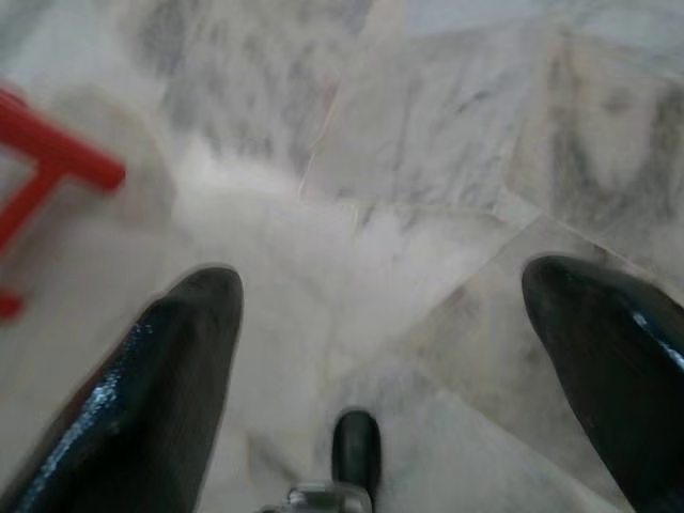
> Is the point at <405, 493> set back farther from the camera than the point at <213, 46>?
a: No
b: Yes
a: No
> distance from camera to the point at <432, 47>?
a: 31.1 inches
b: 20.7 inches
a: 31.1 inches
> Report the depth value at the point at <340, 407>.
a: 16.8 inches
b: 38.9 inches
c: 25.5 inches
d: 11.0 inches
c: 25.5 inches
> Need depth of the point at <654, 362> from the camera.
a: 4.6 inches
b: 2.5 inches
b: 2.5 inches
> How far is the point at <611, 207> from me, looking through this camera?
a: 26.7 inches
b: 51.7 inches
a: 26.7 inches
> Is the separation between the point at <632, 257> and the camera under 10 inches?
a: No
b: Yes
a: No
